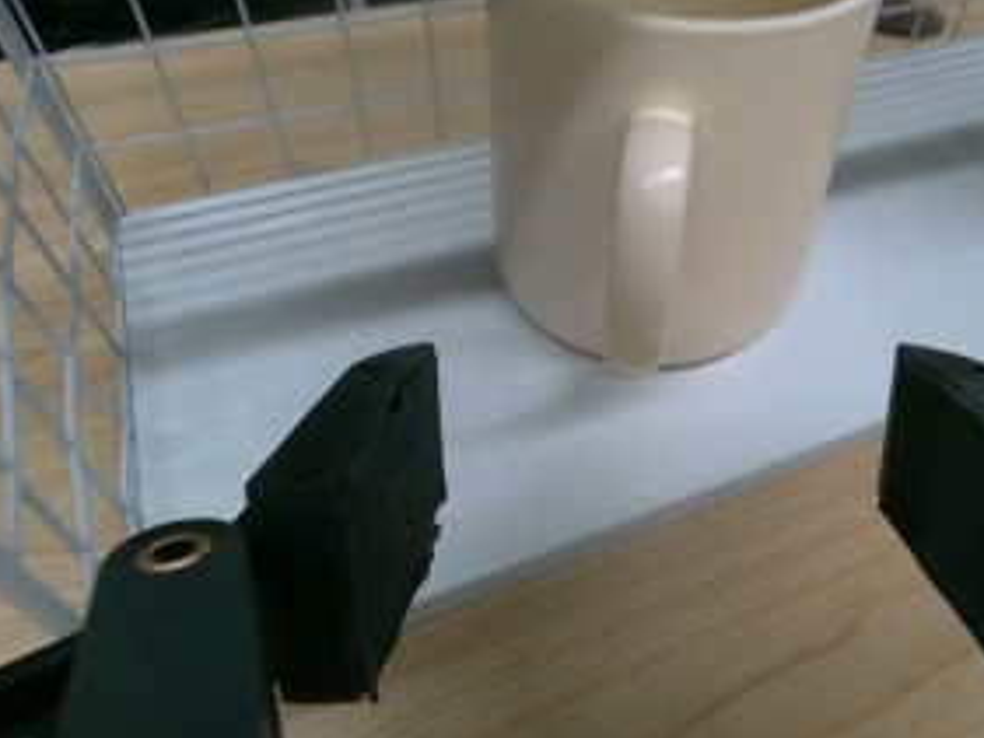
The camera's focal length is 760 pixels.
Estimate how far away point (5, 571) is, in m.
0.102
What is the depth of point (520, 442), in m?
0.182
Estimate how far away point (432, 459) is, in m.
0.096
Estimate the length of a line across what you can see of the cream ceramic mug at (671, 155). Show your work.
True size ≈ 7.6 cm
Edge pixels: (495, 155), (835, 155)
Apparent size = 835 - 495 = 340 px
